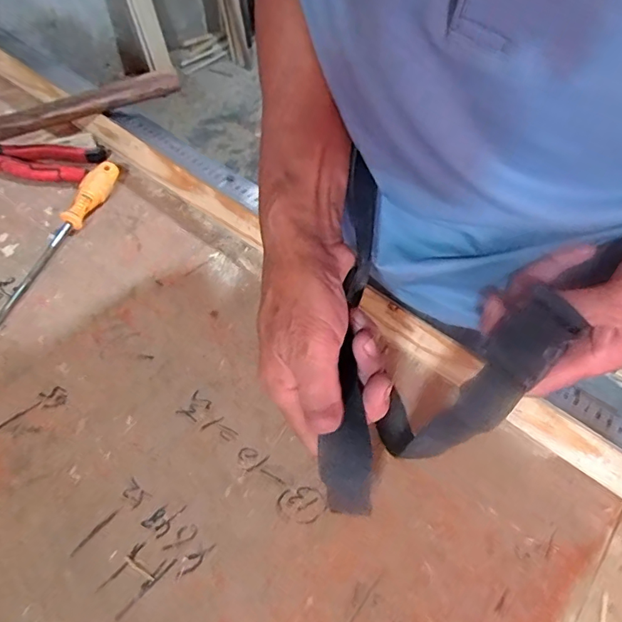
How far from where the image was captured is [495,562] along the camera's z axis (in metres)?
0.37

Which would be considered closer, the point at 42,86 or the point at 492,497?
the point at 492,497

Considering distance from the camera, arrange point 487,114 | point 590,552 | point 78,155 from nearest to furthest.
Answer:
point 487,114
point 590,552
point 78,155

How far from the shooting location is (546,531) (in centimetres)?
38.4

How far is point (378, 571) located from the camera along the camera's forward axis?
1.181 feet

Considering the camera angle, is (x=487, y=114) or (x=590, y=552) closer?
(x=487, y=114)

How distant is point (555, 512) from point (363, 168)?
0.33 metres

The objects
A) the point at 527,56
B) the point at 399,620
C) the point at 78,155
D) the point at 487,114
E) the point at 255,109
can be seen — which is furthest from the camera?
the point at 255,109

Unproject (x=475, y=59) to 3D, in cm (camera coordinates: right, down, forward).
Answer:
(6.6, -10.0, 19.0)

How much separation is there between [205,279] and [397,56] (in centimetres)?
36.5

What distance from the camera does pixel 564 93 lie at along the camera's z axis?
7.19 inches

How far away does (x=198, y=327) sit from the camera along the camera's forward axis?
1.601ft

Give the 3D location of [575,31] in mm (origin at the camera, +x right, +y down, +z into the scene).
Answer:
(90, -95, 162)

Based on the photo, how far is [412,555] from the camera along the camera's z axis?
1.209 feet

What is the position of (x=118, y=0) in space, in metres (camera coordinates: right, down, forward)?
(-0.919, -1.480, 2.334)

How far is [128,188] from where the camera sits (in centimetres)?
61.3

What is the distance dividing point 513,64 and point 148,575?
1.282ft

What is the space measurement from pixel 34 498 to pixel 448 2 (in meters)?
0.43

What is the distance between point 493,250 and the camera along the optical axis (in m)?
0.30

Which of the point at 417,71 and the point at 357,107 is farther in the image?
the point at 357,107

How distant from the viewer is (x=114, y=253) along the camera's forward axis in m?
0.54

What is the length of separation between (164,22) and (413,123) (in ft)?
8.52

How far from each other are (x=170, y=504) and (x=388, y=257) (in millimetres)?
263
